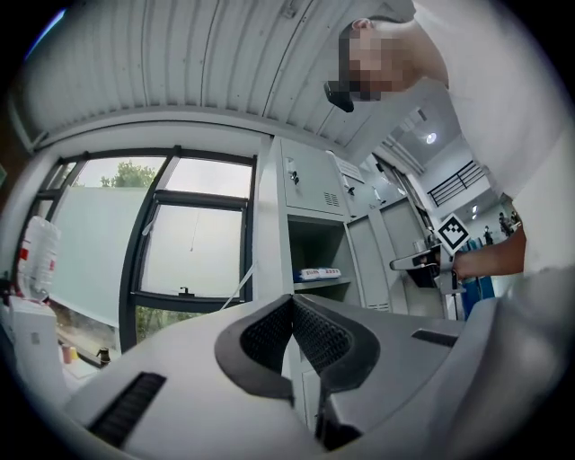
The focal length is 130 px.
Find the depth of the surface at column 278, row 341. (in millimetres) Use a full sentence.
The distance between the lens and the surface at column 278, row 341 is 80 millimetres.

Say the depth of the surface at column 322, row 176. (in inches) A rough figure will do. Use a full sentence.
From where the picture was taken, the surface at column 322, row 176 is about 23 inches away.

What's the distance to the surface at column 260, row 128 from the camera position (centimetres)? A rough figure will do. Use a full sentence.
The distance between the lens and the surface at column 260, row 128 is 129 centimetres.

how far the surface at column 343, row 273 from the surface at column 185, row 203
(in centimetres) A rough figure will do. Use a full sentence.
As the crow flies, the surface at column 343, row 273 to the surface at column 185, row 203 is 125 centimetres.

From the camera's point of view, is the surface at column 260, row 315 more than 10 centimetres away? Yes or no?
no

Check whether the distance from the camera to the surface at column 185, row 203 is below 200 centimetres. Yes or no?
yes

